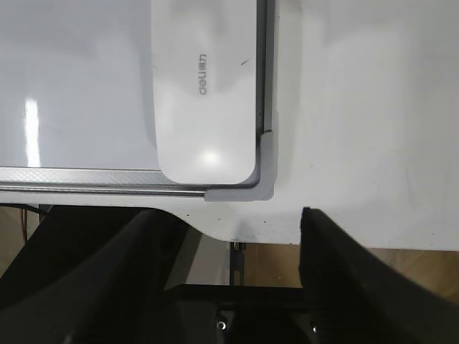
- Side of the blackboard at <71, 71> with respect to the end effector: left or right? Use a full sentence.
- Relative to my fingers, the blackboard at <71, 71> is on my left.
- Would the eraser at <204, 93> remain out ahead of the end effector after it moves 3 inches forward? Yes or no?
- yes
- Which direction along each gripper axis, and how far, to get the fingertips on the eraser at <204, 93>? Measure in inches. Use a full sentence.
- In the tool frame, the offset from the fingertips to the eraser at <204, 93> is 0.4 inches left, 0.9 inches up and 4.0 inches forward.
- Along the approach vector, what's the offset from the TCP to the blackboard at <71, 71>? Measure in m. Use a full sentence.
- Projected onto the approach axis, the distance from the fingertips to the blackboard at <71, 71> comes to 0.149 metres.
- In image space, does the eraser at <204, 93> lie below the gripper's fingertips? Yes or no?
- No.
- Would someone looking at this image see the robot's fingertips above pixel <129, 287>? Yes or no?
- Yes.
